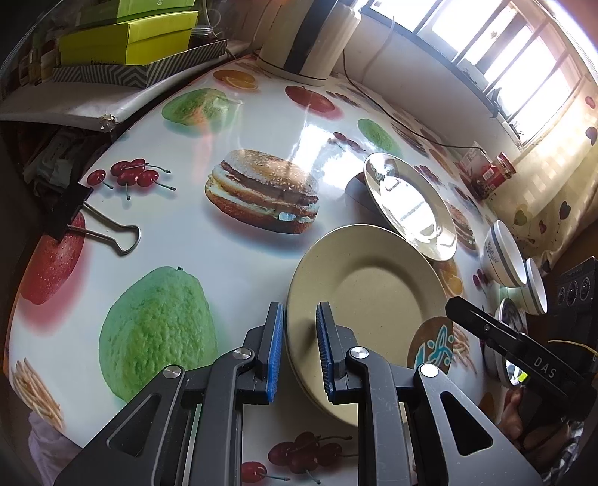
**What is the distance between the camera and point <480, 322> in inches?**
approximately 4.8 in

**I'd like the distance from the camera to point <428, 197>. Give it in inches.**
approximately 10.4 in

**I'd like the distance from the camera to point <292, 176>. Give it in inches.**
approximately 7.9 in

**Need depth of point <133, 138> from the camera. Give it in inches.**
approximately 6.2 in

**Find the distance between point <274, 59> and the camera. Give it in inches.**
approximately 11.5 in

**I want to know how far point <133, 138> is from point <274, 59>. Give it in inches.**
approximately 11.2 in

